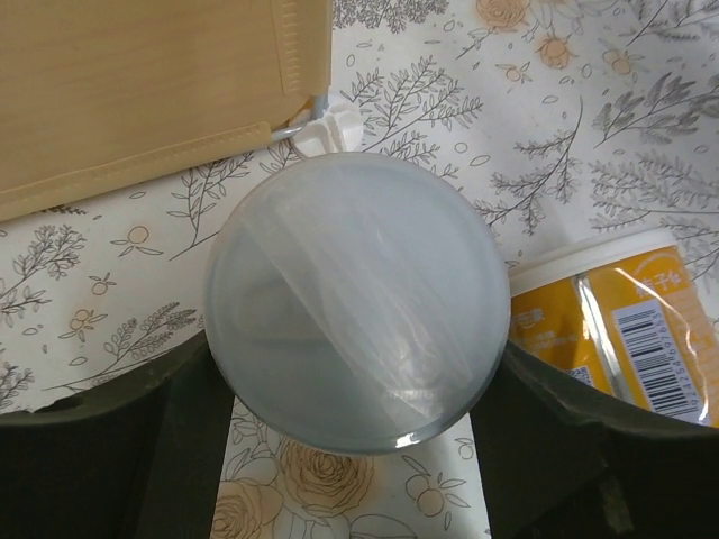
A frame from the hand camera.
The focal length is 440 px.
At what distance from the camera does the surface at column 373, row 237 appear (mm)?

101 mm or so.

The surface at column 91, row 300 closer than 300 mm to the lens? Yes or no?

Yes

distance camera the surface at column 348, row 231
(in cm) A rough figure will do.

About 10 cm.

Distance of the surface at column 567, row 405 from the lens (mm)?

The camera is 77 mm from the surface at column 567, row 405.

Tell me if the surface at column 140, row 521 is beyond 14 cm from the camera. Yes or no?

No

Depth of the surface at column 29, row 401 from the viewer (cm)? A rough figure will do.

Estimated at 17 cm.

